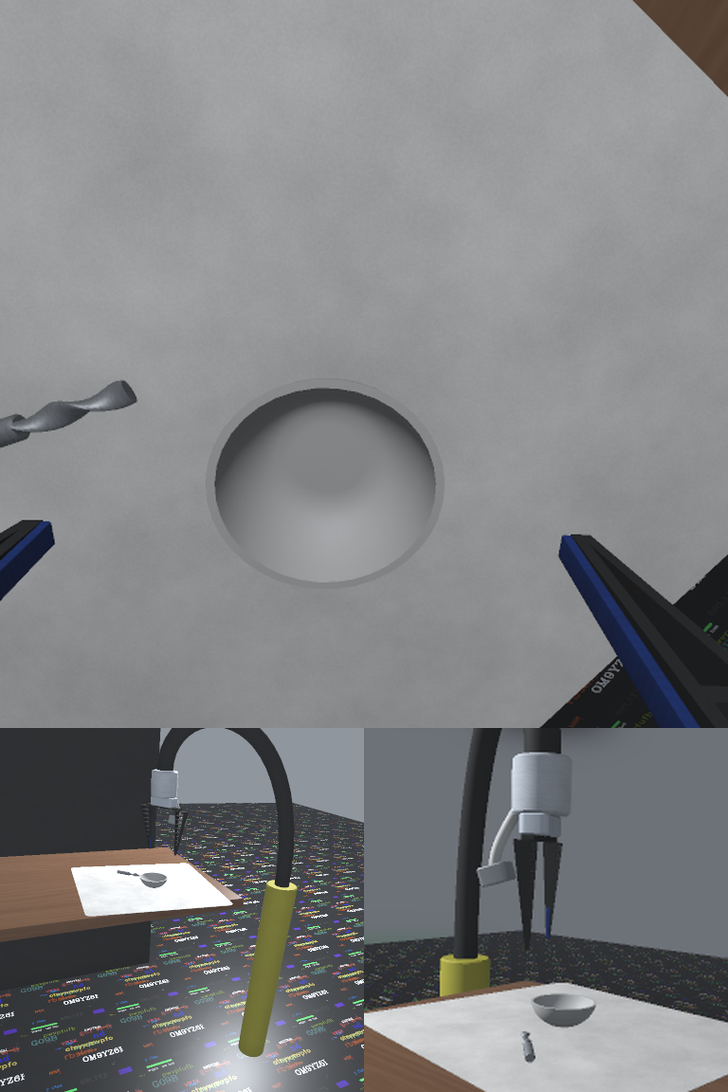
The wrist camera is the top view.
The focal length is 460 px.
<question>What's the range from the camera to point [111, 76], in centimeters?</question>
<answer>14.1</answer>
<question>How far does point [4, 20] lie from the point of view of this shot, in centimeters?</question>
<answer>13.6</answer>
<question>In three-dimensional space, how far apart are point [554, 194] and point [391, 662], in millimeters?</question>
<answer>207</answer>
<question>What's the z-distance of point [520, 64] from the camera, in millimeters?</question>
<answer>144</answer>
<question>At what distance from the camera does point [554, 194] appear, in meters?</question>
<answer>0.155</answer>
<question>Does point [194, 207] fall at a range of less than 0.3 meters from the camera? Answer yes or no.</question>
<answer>yes</answer>
